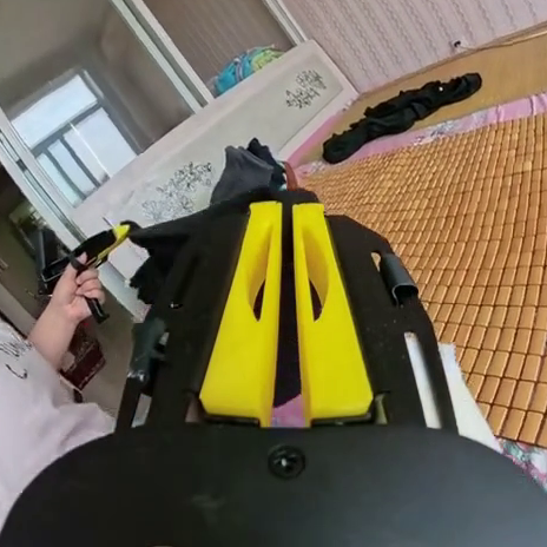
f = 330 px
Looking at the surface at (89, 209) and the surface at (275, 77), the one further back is the surface at (275, 77).
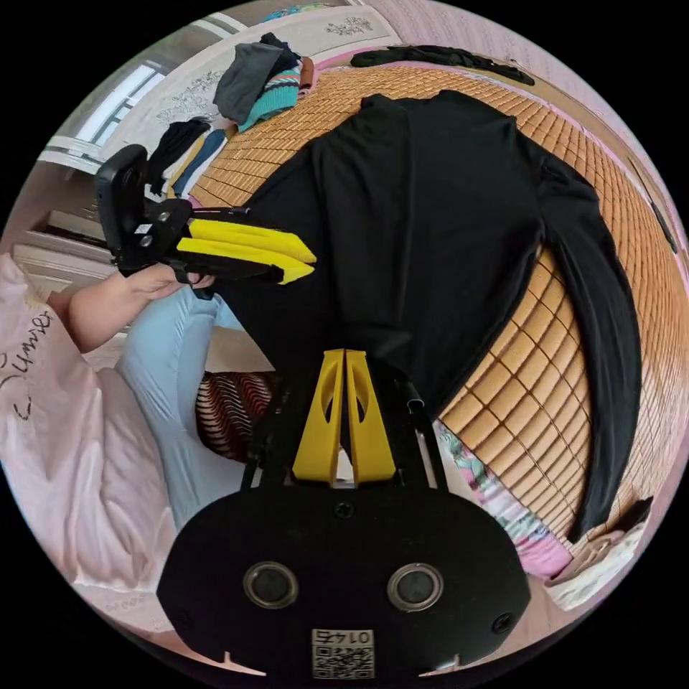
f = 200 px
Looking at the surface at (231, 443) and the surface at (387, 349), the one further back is the surface at (231, 443).
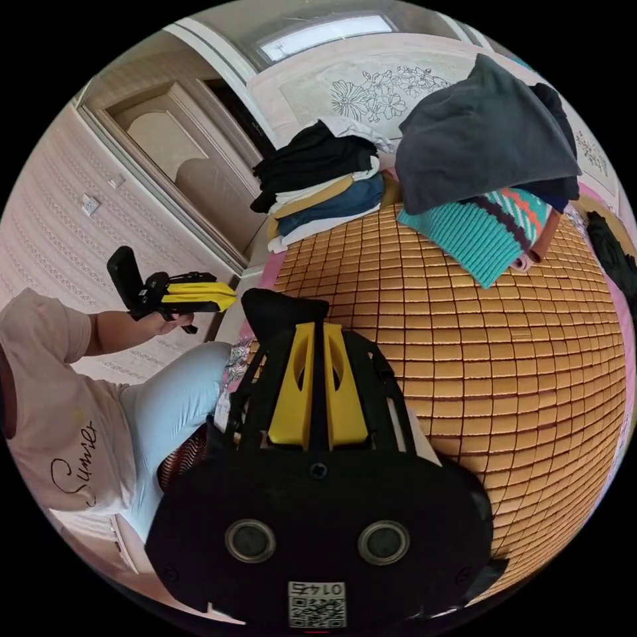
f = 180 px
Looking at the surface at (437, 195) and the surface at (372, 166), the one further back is the surface at (372, 166).
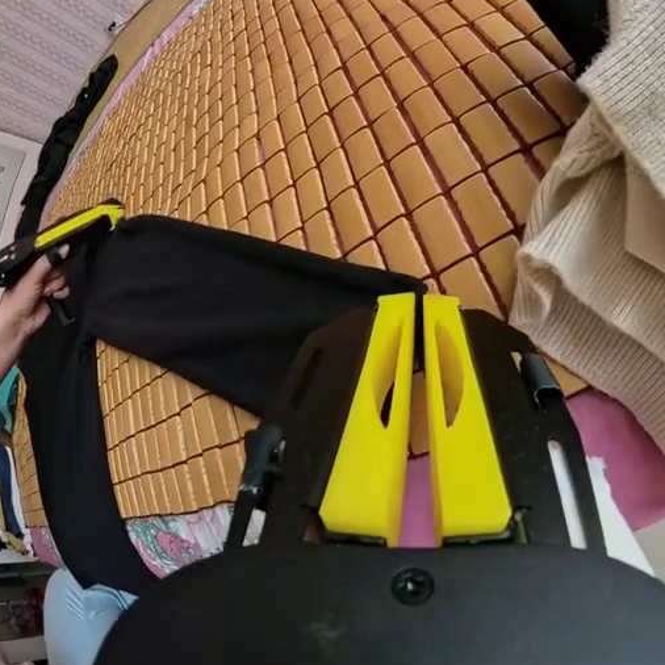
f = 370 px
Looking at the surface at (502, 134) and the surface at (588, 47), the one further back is the surface at (502, 134).
